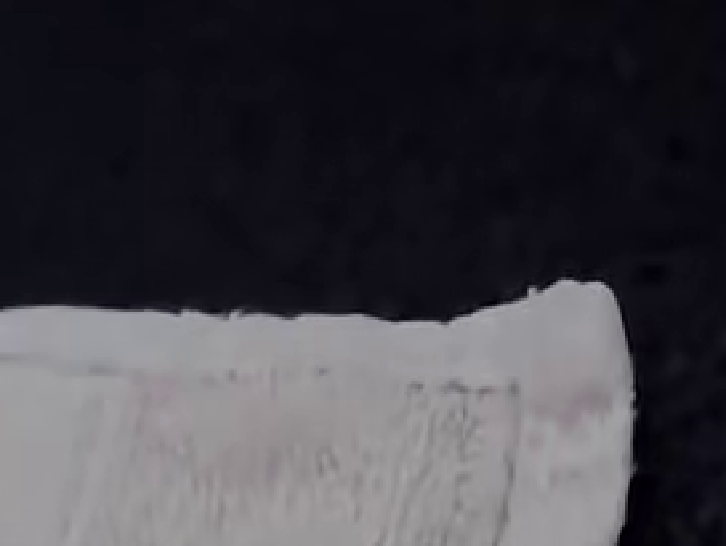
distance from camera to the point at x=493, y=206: 0.18 m
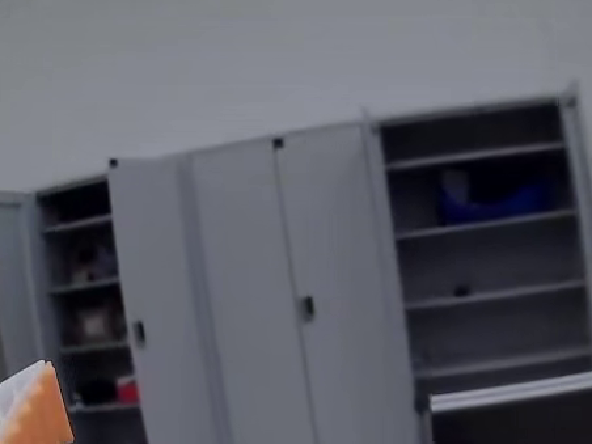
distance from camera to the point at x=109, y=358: 4.19 m
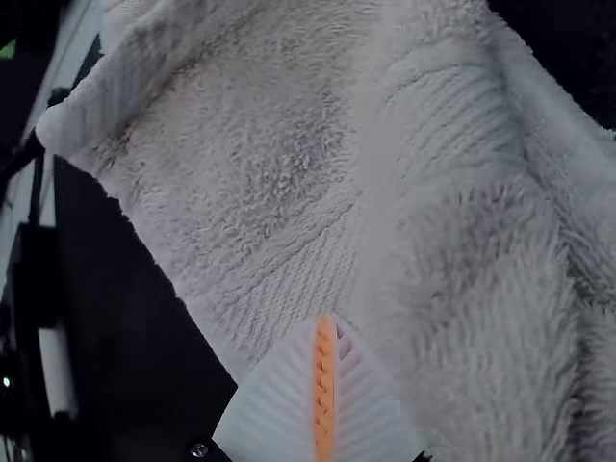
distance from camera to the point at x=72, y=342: 0.32 m
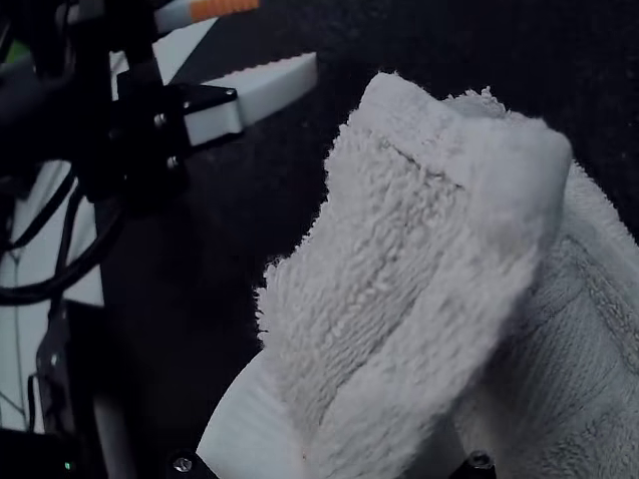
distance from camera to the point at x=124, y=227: 0.41 m
